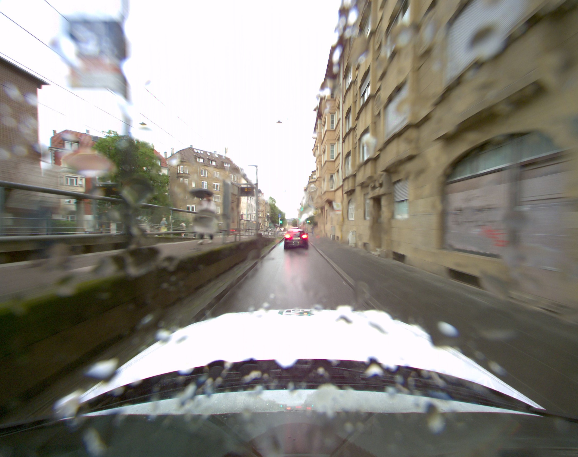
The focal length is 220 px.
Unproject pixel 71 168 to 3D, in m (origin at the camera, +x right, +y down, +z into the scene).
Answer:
(-3.31, -0.86, 3.23)

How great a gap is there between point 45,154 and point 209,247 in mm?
3509

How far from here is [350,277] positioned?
6209mm

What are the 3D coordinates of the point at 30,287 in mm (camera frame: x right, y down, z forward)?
(-2519, 567, 2074)

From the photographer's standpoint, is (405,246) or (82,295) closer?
(82,295)

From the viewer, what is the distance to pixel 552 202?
12.4 feet

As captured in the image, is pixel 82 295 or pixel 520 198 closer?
pixel 82 295

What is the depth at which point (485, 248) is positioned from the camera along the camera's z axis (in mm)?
5044

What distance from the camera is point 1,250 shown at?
24.4 feet

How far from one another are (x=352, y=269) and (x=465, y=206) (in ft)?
11.6

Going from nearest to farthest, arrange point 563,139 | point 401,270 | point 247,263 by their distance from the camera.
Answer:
point 563,139, point 401,270, point 247,263

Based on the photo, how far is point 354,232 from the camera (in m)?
15.1

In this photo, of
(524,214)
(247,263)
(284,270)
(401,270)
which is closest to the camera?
(524,214)

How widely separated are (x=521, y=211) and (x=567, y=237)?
3.64 ft

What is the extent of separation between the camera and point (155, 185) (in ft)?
105

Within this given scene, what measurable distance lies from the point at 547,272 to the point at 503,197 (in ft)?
5.31

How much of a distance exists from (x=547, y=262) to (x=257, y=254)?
31.7 ft

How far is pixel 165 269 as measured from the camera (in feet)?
11.1

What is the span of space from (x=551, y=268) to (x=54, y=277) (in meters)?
7.28

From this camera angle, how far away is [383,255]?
31.9ft

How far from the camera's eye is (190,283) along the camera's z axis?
4432 millimetres

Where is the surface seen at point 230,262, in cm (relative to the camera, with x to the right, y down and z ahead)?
(-206, 115, 718)
